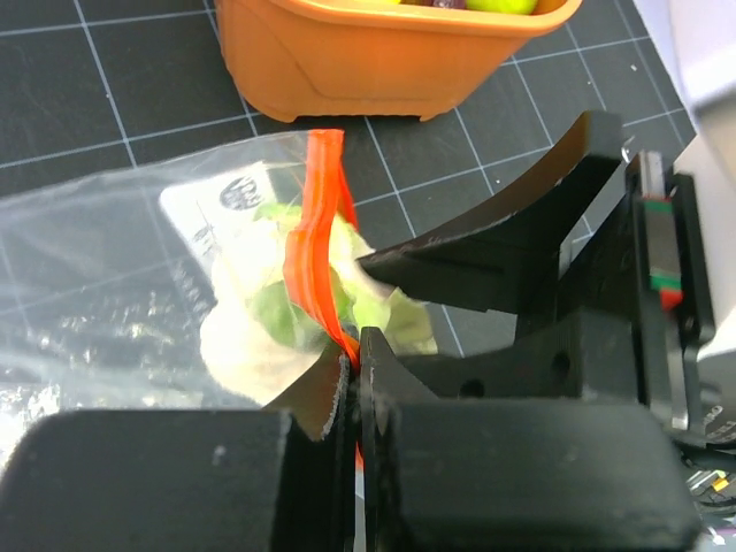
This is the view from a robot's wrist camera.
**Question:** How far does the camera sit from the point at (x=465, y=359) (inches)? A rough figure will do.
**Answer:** The camera is separated from the point at (x=465, y=359) by 5 inches.

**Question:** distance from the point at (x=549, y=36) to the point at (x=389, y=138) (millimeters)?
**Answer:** In the real scene, the point at (x=549, y=36) and the point at (x=389, y=138) are separated by 273 millimeters, point to point.

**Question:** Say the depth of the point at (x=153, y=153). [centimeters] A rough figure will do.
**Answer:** The point at (x=153, y=153) has a depth from the camera of 37 centimeters.

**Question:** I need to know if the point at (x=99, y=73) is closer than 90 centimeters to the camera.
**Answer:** Yes

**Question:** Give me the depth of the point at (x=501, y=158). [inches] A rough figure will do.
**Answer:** The point at (x=501, y=158) appears at a camera distance of 19 inches.

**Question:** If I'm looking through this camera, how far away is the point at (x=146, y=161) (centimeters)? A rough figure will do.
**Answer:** From the lens, the point at (x=146, y=161) is about 37 centimeters away.

